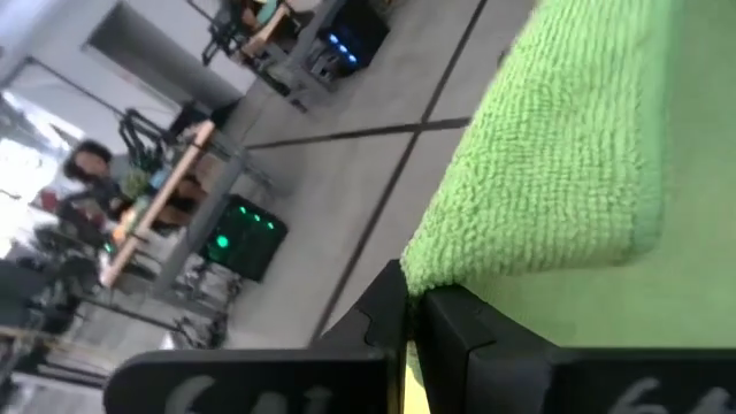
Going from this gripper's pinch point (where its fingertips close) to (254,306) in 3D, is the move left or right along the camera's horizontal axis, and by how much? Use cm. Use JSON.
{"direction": "left", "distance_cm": 83.4}

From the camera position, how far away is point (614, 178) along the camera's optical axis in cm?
9.3

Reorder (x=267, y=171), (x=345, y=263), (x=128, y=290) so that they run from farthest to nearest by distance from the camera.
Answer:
1. (x=267, y=171)
2. (x=128, y=290)
3. (x=345, y=263)

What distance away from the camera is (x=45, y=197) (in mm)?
2777

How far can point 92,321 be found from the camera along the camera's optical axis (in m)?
2.78

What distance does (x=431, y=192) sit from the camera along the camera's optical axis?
1930mm

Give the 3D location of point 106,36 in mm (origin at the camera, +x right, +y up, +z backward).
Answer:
(-2496, 1647, -3468)

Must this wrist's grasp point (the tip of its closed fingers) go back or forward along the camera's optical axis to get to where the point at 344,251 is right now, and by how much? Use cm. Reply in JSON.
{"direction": "forward", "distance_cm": 211.2}

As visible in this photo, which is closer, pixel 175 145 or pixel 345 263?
pixel 345 263

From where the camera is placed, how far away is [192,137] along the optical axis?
265.3cm

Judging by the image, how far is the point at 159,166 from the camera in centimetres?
275.1

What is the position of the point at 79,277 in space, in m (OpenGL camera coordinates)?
(-2.107, -0.481, -2.663)

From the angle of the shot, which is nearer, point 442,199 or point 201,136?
point 442,199

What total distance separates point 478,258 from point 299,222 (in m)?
2.77

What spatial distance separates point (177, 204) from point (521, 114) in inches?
136.54

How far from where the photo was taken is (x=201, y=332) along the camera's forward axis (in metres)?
2.83

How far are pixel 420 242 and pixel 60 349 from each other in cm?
326.0

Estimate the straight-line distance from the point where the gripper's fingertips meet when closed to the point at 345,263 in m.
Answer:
2.06

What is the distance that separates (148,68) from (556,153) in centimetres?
465.1

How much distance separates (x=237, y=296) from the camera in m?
2.88

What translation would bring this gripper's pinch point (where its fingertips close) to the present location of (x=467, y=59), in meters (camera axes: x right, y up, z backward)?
(0.600, 0.984, -2.247)

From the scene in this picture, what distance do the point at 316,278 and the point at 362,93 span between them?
1711 mm

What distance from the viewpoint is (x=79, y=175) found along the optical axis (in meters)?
2.88

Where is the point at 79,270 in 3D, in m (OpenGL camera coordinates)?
(-2.116, -0.433, -2.674)

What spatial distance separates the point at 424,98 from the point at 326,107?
1.44 metres

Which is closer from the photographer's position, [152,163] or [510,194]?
[510,194]

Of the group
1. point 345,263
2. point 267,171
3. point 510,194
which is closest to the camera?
point 510,194
